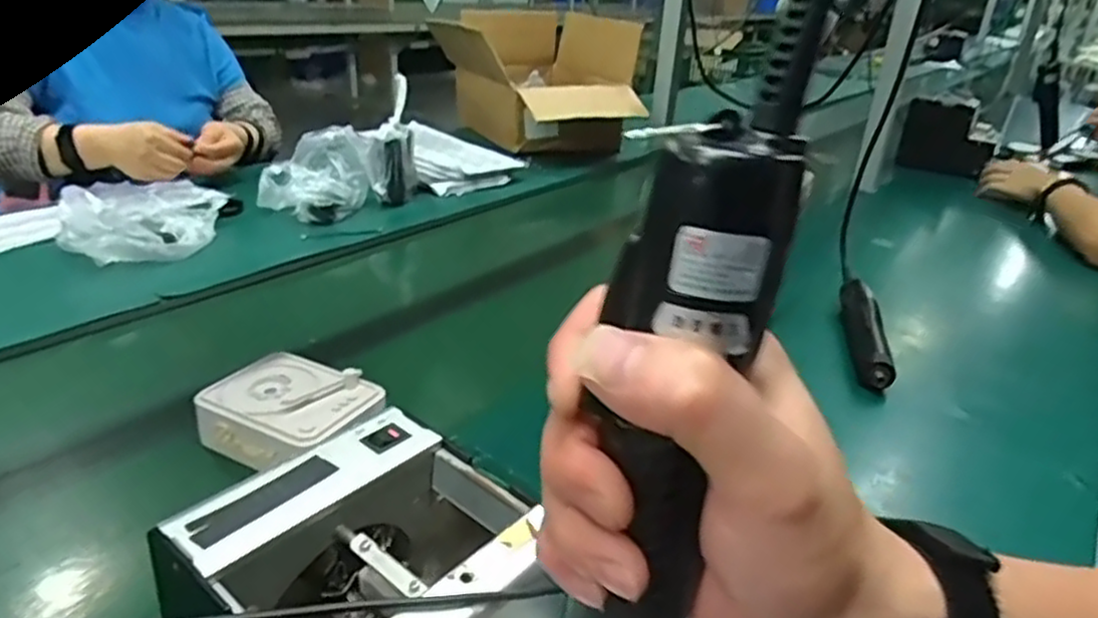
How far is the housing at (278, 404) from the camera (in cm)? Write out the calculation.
Edge pixels: (207, 448), (359, 370)
Actual size ≈ 13.9 cm
Size in pixels = √((359 - 207)² + (448 - 370)²) = 171 px
Focal length ≈ 730 px
Depth = focal length × actual size / size in pixels = 730 × 13.9 / 171 = 59.3 cm
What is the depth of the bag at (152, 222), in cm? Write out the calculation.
Edge pixels: (58, 208), (228, 200)
Actual size ≈ 22.0 cm
Size in pixels = √((228 - 58)² + (208 - 200)²) = 170 px
Depth = focal length × actual size / size in pixels = 730 × 22.0 / 170 = 94.5 cm
